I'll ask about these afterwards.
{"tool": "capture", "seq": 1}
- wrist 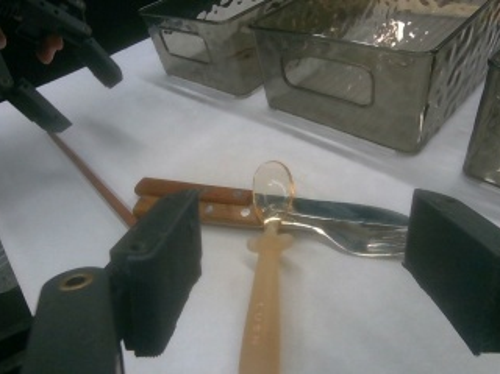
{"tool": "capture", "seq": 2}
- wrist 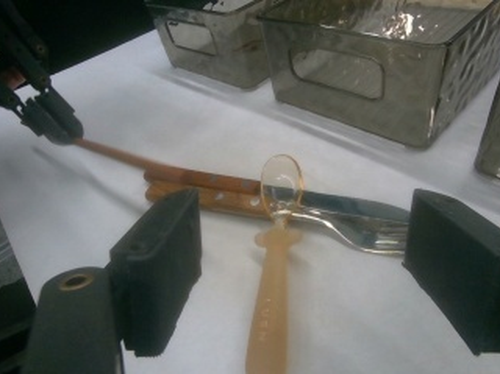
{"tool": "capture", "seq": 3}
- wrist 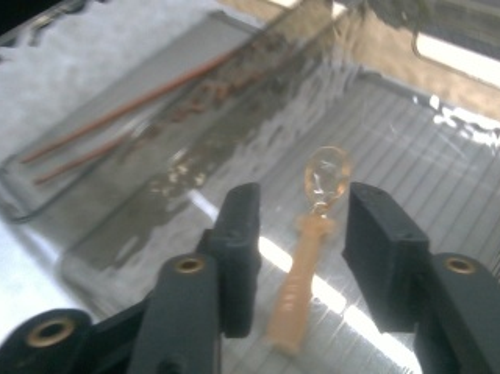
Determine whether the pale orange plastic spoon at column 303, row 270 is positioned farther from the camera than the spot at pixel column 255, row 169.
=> no
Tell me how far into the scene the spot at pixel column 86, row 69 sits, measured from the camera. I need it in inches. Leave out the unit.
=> 11.9
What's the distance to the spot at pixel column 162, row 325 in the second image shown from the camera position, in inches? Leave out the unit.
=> 2.8
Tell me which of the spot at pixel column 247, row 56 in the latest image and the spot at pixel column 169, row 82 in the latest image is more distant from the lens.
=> spot at pixel column 169, row 82 in the latest image
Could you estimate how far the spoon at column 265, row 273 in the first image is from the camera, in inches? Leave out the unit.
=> 6.9
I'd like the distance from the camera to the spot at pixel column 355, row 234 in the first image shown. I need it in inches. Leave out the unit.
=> 7.7
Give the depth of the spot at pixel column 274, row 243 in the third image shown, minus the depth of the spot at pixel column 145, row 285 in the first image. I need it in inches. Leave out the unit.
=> 5.7
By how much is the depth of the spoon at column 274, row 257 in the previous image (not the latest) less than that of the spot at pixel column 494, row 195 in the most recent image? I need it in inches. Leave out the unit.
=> 1.3
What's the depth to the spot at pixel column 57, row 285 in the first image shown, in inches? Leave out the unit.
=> 2.6
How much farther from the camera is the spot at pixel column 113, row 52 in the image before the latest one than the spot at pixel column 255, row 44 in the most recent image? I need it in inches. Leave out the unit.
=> 11.8
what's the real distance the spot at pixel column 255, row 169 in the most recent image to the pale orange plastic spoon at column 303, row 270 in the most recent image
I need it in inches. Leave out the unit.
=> 3.1
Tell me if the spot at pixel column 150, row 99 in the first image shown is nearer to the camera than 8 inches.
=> no
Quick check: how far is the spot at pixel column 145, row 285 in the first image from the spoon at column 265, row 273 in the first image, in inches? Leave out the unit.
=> 4.4
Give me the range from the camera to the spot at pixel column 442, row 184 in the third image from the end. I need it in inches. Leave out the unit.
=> 8.4
